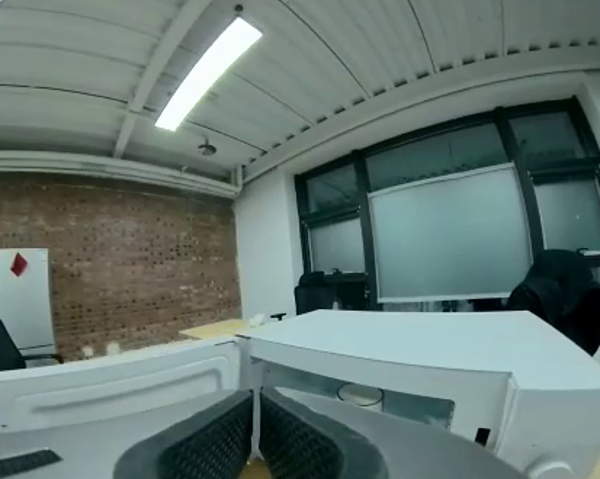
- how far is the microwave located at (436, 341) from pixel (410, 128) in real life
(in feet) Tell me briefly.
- Around 9.3 ft, point to point.
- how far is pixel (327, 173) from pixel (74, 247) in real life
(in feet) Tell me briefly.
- Around 11.2 ft, point to point.
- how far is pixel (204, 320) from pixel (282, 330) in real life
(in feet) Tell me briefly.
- Around 10.0 ft, point to point.
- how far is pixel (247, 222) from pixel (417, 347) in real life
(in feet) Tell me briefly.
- Around 11.4 ft, point to point.
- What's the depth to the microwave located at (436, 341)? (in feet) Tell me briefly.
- That's 0.8 ft.
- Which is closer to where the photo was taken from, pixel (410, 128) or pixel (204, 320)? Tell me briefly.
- Pixel (410, 128) is closer to the camera.
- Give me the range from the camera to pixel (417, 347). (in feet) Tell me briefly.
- Somewhere near 0.7 ft.
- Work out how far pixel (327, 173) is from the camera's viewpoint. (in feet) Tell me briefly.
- Somewhere near 10.6 ft.
